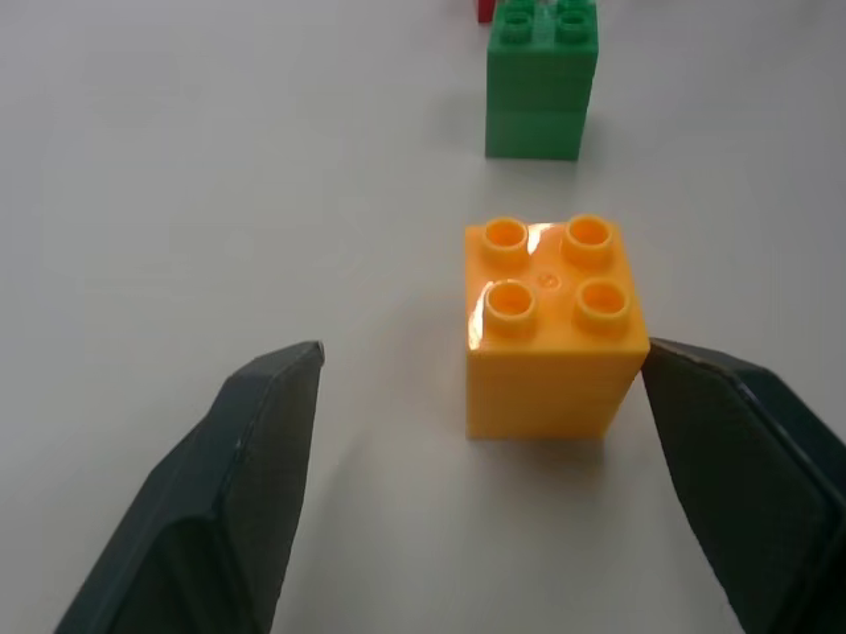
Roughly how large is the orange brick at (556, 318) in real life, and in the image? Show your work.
Physical size ~ 4.5 cm
Edges: (556, 225), (558, 438)
Apparent size = sqrt((558 - 556)**2 + (438 - 225)**2) = 213 px
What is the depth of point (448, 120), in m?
0.189
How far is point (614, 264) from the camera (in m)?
0.093
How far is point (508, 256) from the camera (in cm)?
9.4
